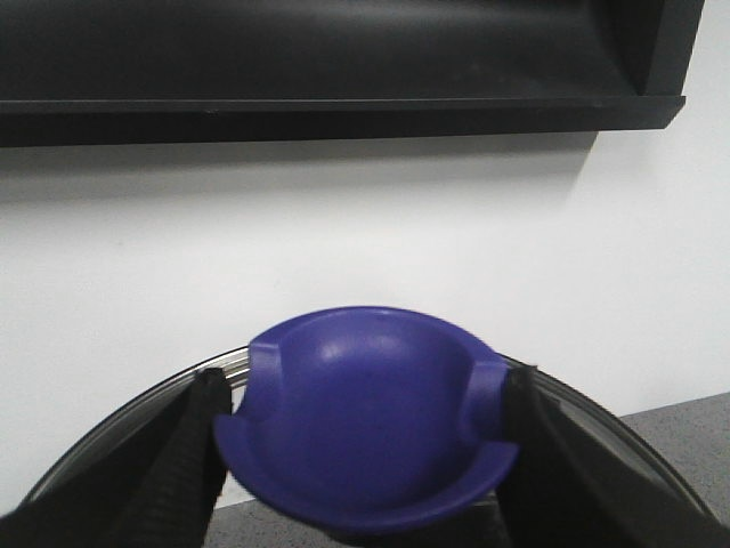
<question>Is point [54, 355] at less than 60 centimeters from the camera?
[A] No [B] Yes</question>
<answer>[B]</answer>
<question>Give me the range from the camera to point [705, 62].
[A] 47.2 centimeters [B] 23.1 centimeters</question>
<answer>[A]</answer>
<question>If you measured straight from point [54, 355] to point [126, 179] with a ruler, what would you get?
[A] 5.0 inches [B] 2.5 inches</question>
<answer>[A]</answer>
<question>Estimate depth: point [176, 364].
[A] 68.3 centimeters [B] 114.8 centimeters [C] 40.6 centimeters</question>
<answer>[C]</answer>
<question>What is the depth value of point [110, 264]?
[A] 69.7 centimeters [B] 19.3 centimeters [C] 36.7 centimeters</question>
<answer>[C]</answer>
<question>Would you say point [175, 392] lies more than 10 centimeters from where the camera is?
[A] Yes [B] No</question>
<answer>[A]</answer>
